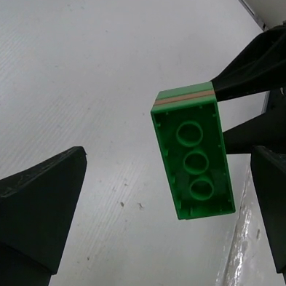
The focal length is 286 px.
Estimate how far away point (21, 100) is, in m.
0.310
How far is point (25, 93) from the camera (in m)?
0.314
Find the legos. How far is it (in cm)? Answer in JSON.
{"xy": [193, 154], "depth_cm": 14.0}
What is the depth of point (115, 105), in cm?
38.6
